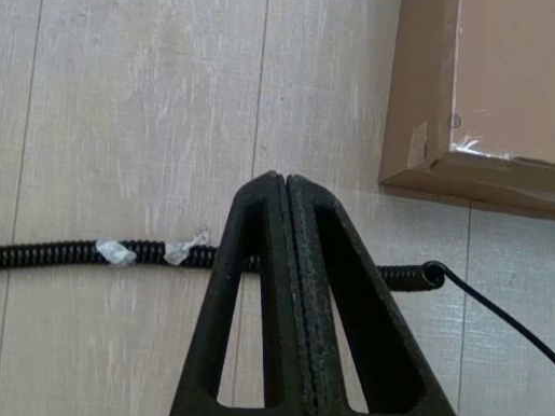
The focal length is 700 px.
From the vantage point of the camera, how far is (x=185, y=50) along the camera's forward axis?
2.178ft

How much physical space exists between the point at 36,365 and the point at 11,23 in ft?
1.047

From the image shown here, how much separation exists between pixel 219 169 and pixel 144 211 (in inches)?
3.13

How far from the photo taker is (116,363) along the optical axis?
0.620m

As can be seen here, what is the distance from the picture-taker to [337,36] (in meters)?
0.685

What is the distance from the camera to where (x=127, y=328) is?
625 mm

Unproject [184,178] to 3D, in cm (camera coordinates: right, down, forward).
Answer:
(-8.8, -2.7, 65.0)

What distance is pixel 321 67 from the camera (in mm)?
679

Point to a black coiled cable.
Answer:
[19, 257]

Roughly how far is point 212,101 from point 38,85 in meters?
0.163

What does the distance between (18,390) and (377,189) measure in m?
0.378

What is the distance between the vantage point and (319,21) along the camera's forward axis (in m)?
0.684

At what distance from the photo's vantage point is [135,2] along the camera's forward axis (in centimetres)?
66.2

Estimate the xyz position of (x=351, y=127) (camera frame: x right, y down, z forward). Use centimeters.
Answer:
(6.8, -7.6, 67.7)

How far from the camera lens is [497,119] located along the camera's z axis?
0.520 meters
